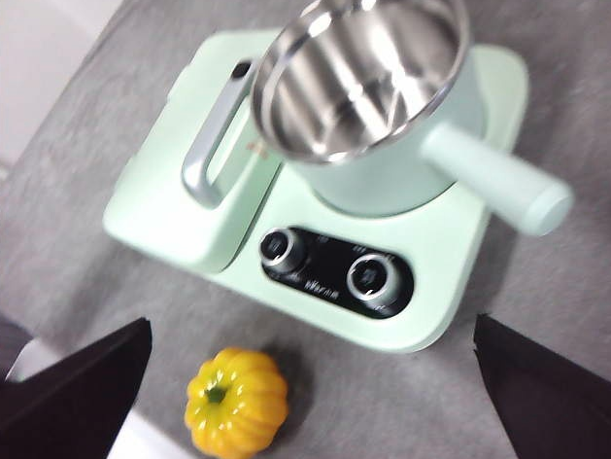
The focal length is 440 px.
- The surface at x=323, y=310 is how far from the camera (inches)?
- 12.6 in
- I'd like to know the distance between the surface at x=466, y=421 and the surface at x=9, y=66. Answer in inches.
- 49.4 in
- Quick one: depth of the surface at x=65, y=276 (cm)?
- 58.4 cm
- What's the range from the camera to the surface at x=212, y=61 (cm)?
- 46.8 cm
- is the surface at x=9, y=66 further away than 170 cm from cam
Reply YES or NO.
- NO
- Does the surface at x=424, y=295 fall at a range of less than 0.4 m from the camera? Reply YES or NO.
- YES
